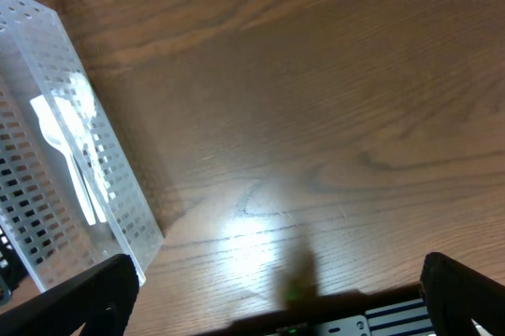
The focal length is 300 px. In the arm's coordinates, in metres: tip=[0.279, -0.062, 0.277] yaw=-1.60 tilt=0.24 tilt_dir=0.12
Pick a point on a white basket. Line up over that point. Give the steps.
White basket: at (25, 40)
Spot straight below the gripper: (283, 150)
Offset right in the picture ~ -0.242 m
Offset up in the picture ~ 0.115 m
Picture right, in the arm's axes = (cos(yaw), sin(yaw)) = (cos(-1.60), sin(-1.60)) = (-0.029, -1.000)
Picture up, in the arm's axes = (-sin(yaw), cos(yaw)) = (1.000, -0.029)
Move = offset right * picture right + offset up * picture up = -0.242 * (-0.029, -1.000) + 0.115 * (1.000, -0.029) = (0.122, 0.239) m
Goal = tip + move = (0.279, -0.062) + (0.122, 0.239) = (0.401, 0.177) m
Length of the move = sqrt(0.122**2 + 0.239**2) = 0.268 m
Already lined up (within 0.02 m)? 0.268 >= 0.02, so no
